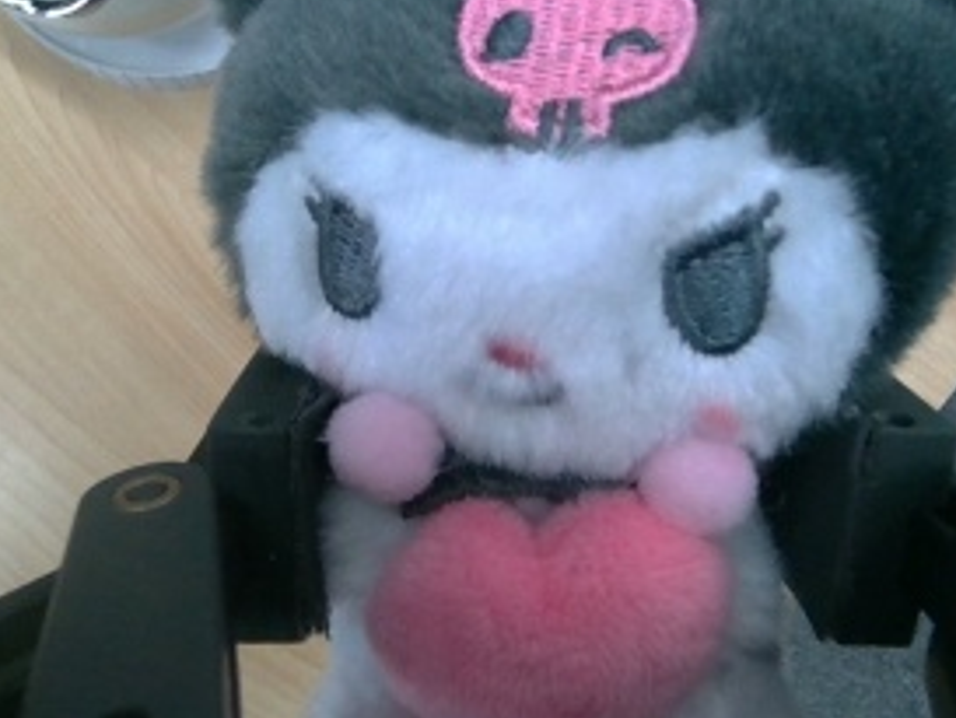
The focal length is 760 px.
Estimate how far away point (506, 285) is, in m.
0.067
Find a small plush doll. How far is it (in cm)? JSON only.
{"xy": [597, 145], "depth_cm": 6.4}
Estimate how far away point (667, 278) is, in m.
0.066
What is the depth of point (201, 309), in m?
0.321
